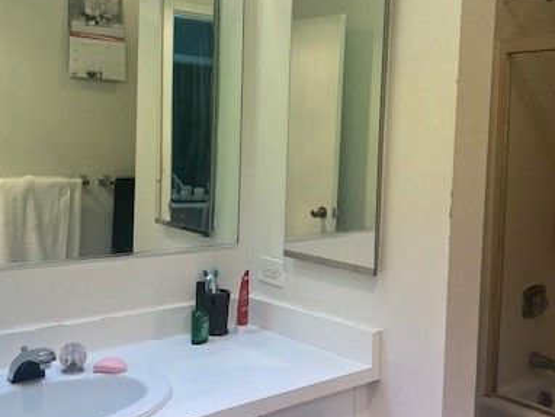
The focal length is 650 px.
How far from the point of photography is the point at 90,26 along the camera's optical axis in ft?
5.40

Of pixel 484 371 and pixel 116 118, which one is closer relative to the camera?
pixel 116 118

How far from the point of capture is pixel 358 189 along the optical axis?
166 cm

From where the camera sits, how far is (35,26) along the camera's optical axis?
1565 millimetres

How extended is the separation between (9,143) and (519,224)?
2.09 meters

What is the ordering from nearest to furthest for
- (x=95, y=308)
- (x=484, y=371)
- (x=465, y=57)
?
(x=465, y=57) < (x=95, y=308) < (x=484, y=371)

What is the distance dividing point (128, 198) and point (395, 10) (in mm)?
843

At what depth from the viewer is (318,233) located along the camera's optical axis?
1772 mm

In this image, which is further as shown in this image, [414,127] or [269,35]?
[269,35]

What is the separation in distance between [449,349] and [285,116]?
786mm

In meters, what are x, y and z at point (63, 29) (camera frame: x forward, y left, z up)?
(1.61, 0.53, 0.44)

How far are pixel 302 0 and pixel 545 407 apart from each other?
6.46ft

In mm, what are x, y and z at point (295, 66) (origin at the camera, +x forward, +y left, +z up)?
(1802, -51, 400)

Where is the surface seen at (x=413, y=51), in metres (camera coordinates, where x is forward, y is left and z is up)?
(1.48, -0.32, 0.36)

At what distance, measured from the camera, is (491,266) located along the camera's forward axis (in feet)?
8.77

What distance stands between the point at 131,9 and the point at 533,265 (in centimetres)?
208

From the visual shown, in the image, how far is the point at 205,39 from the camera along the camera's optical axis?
1.87 m

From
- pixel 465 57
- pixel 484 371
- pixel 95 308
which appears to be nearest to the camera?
pixel 465 57

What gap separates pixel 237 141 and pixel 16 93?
2.08 ft

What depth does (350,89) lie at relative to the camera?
167cm

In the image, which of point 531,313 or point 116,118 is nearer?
point 116,118

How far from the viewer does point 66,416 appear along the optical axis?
57.5 inches

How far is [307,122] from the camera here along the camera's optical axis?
1.79 m
